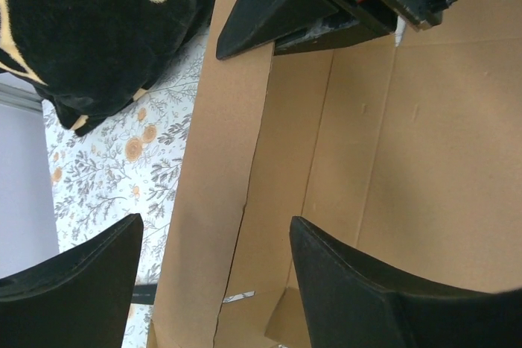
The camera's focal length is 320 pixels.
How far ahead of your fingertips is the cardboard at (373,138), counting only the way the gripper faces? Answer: It's 14.6 cm.
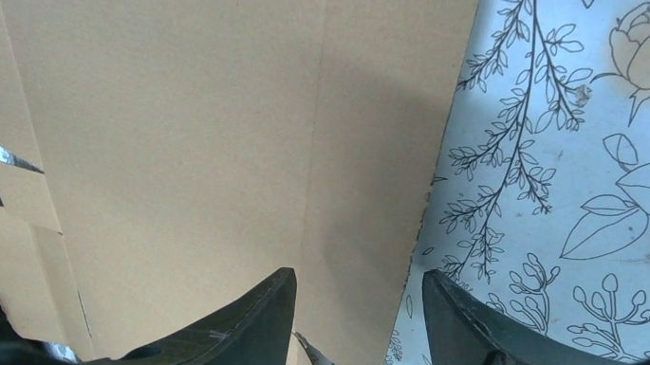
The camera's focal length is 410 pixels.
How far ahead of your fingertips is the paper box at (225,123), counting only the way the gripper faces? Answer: It's 7.2 cm.
